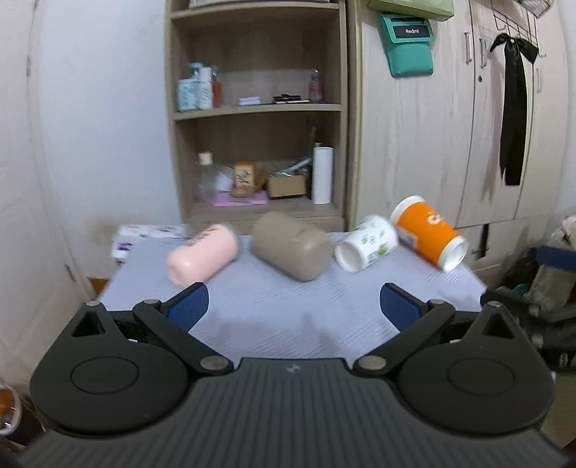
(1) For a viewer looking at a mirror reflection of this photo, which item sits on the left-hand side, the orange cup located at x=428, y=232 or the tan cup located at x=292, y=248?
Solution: the orange cup
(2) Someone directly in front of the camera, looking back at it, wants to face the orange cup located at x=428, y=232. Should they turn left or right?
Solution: left
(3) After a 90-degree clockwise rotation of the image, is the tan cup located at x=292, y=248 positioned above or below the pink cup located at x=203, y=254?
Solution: below
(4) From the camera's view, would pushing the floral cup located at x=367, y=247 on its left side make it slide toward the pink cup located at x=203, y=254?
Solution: no
